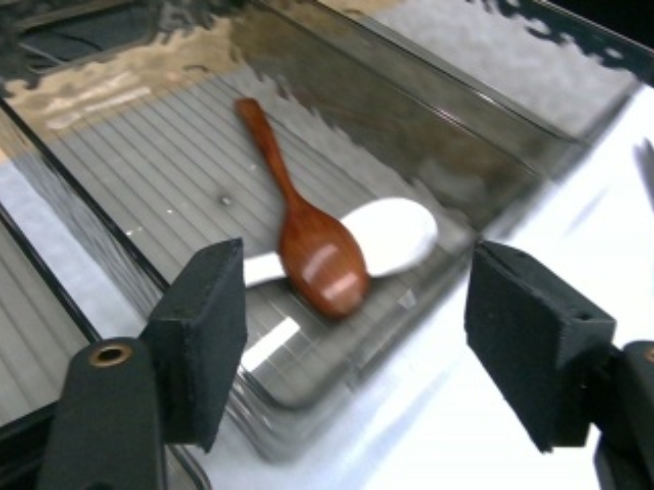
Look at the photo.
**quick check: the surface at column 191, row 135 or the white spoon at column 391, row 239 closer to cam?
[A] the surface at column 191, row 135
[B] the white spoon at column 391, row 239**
B

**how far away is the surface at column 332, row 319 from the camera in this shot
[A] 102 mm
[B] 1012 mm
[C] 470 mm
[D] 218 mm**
D

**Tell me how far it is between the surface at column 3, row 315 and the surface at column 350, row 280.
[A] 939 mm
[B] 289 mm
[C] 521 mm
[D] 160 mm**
D

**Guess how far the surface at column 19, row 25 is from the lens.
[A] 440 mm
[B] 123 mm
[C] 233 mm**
C

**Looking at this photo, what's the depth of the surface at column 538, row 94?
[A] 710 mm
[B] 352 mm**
B

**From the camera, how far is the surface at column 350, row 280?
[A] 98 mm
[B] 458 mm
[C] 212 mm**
C

